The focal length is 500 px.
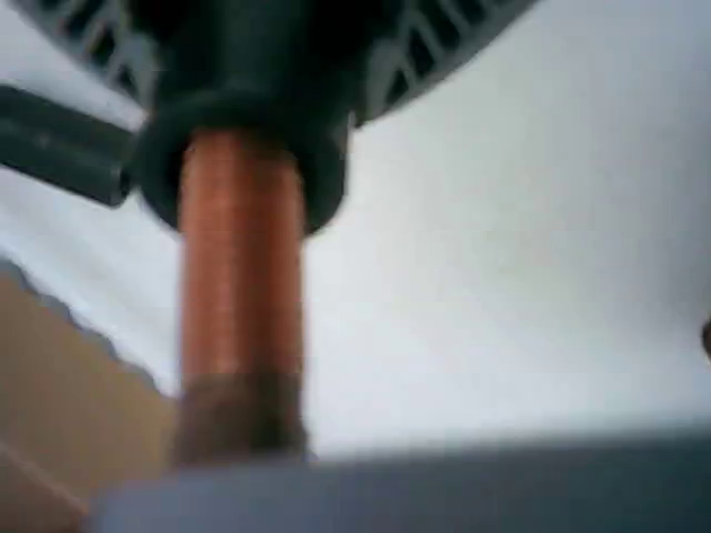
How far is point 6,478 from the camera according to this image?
0.542 feet
